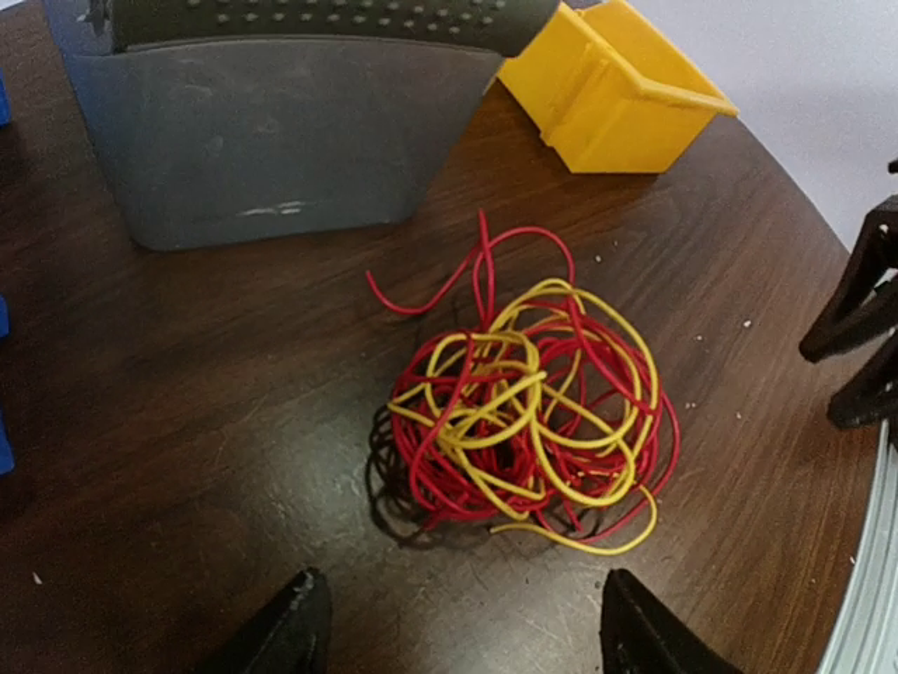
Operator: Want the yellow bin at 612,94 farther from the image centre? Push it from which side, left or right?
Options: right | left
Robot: left
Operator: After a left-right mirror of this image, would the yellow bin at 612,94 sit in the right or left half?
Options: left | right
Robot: left
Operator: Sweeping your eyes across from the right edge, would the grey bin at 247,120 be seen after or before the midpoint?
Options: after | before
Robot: after
